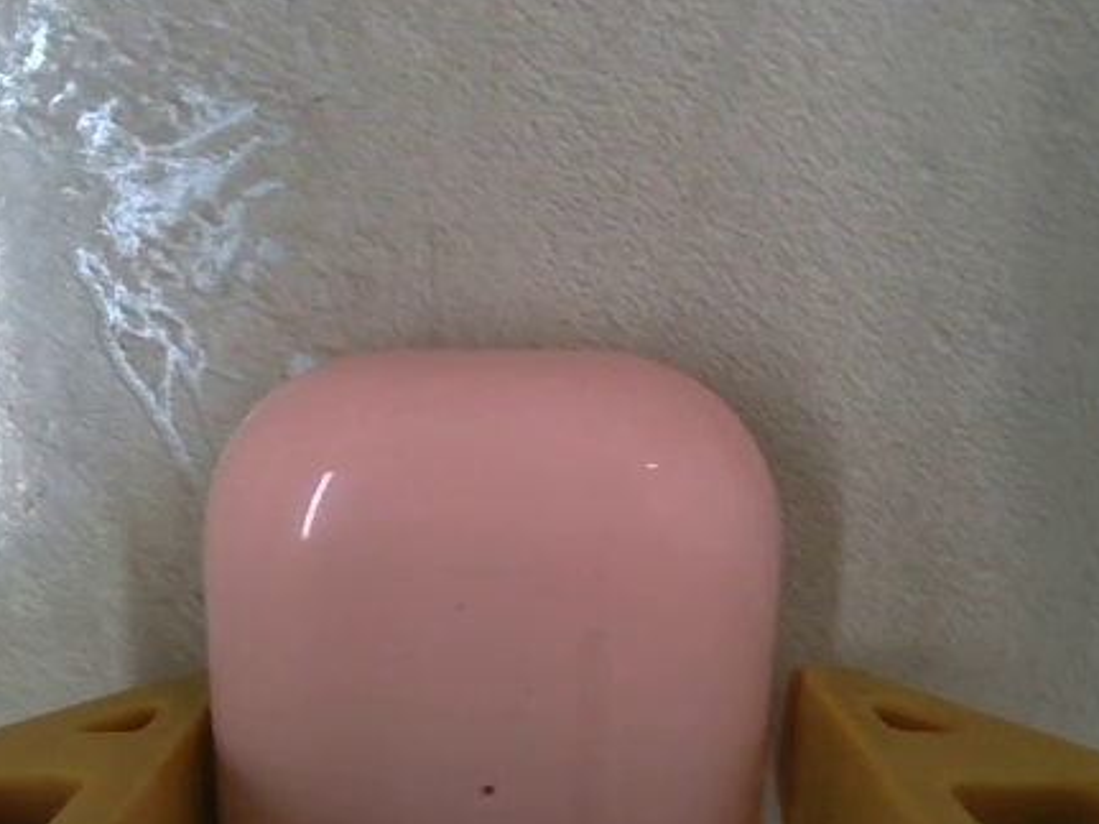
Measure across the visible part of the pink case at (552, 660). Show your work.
Real span ≈ 4.3 cm
Edges: (210, 660), (771, 660)
Span in pixels = 771 − 210 = 561 px
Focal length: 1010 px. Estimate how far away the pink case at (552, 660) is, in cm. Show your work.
Depth = focal length × real span ÷ span in pixels = 1010 × 4.3 ÷ 561 = 7.7 cm
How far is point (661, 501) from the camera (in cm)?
7.2
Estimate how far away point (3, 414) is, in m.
0.089
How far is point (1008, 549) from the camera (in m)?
0.092
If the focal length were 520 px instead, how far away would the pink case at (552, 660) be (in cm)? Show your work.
Depth = focal length × real span ÷ span in pixels = 520 × 4.3 ÷ 561 = 4.0 cm
